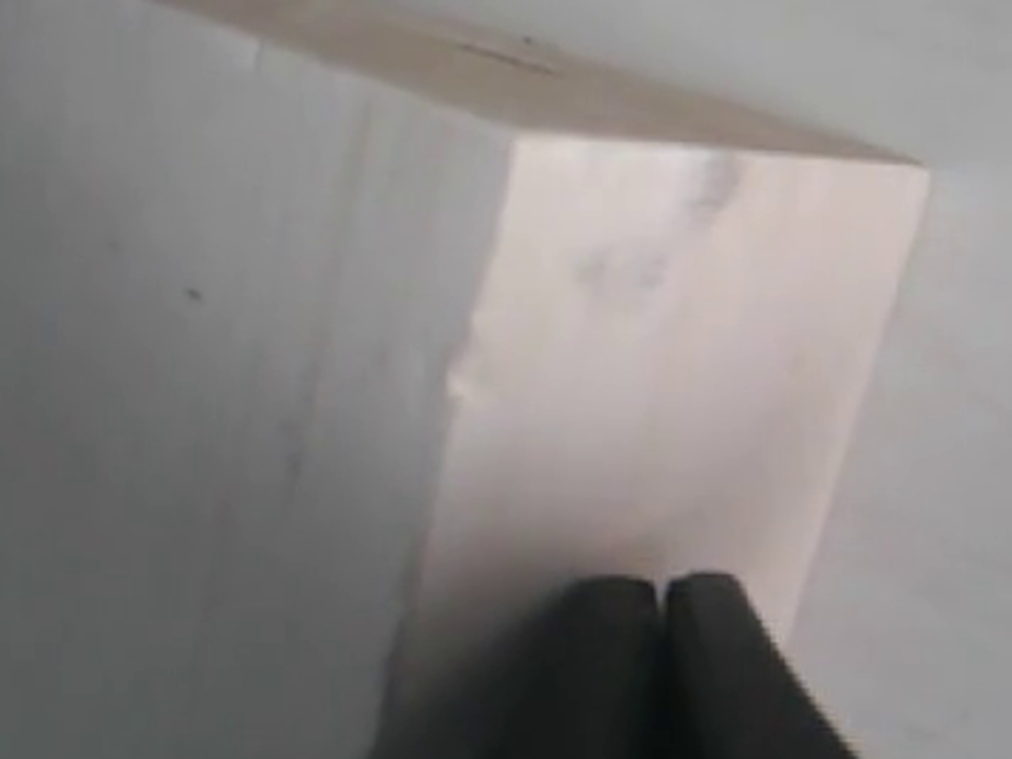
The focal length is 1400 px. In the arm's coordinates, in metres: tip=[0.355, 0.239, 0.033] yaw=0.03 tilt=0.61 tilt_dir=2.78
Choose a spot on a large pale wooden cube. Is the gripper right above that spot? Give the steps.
Large pale wooden cube: at (311, 402)
Spot straight below the gripper: (902, 526)
Error right in the image ≈ -0.019 m
Error up in the image ≈ 0.027 m
Image right, in the arm's axes = (cos(yaw), sin(yaw)) = (cos(0.03), sin(0.03)) = (1.000, 0.030)
Image up, in the arm's axes = (-sin(yaw), cos(yaw)) = (-0.030, 1.000)
Move = error right × image right + error up × image up = -0.019 × (1.000, 0.030) + 0.027 × (-0.030, 1.000) = (-0.020, 0.026) m
Target = tip + move = (0.355, 0.239) + (-0.020, 0.026) = (0.335, 0.265) m
Distance to move = √((-0.020)² + 0.026²) = 0.033 m
Lined up (within 0.02 m)? 0.033 ≥ 0.02, so no
